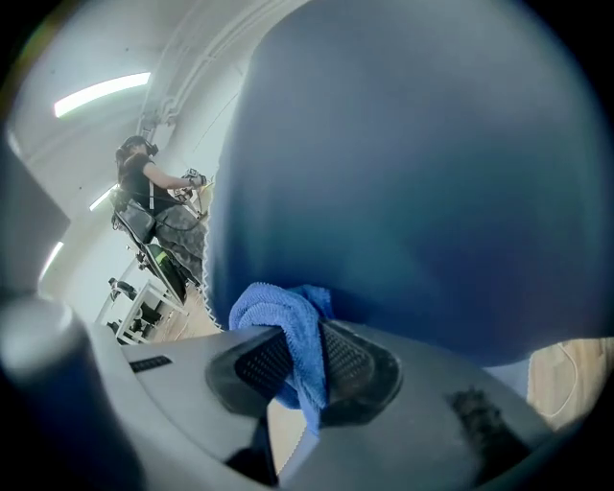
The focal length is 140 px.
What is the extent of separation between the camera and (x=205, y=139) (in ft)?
7.18

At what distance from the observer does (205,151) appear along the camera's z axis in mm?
2378

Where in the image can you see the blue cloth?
(280, 321)

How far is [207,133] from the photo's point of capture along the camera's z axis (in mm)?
2097

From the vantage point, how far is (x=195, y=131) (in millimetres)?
2066
